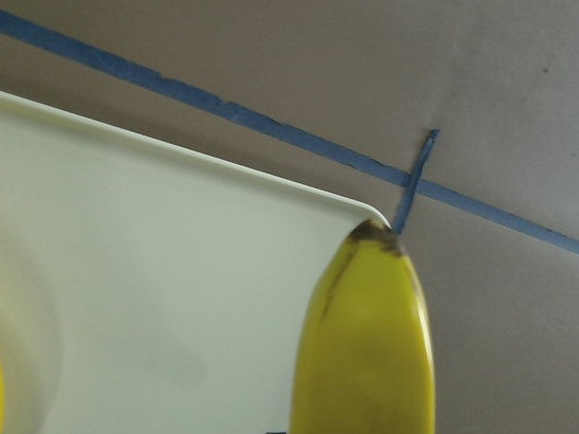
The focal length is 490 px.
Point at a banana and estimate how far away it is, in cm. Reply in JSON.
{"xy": [363, 389], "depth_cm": 14.1}
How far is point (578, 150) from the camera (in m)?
0.38
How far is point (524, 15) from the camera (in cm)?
33.9
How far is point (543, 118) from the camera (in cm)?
36.3
